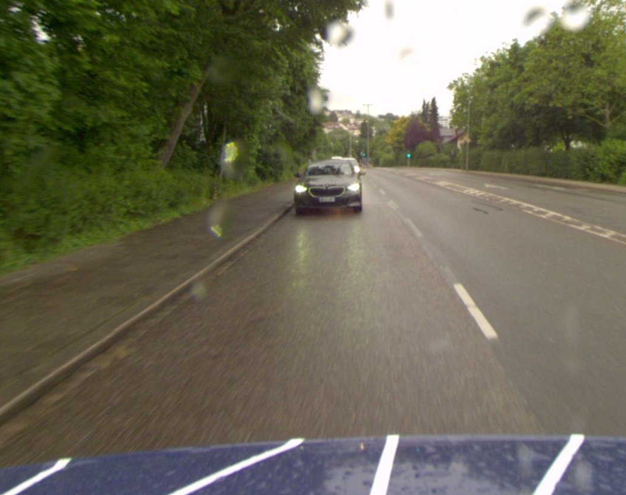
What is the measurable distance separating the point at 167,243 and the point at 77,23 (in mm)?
4291

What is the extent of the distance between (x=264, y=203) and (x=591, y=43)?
1106 inches

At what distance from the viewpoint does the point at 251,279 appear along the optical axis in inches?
315

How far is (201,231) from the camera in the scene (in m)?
12.1

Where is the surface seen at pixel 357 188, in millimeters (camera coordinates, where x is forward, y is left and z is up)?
(14833, -1288, 1629)

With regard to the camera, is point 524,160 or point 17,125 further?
point 524,160

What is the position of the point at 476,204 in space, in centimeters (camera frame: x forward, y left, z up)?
(1725, -543, 138)

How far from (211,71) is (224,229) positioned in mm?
5317

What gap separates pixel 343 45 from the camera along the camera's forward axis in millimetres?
16845

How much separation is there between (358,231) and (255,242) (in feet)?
7.55

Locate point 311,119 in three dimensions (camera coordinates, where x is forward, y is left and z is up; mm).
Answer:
(36433, -85, 8689)

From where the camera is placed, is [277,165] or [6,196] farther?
[277,165]

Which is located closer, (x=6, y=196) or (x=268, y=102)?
(x=6, y=196)

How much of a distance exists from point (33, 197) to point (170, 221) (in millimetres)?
4802

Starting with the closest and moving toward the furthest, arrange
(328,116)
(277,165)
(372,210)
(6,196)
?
(6,196), (372,210), (277,165), (328,116)

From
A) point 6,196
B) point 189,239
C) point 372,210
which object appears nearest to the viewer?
point 6,196

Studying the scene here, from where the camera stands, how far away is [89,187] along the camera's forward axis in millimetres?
8930

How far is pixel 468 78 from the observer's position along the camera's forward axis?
6026 centimetres

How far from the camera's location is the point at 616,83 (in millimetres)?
27763

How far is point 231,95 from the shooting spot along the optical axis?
1889 centimetres

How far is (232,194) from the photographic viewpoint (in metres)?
18.8

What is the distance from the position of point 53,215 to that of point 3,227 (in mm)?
731

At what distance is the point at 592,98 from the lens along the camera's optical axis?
32.2 m
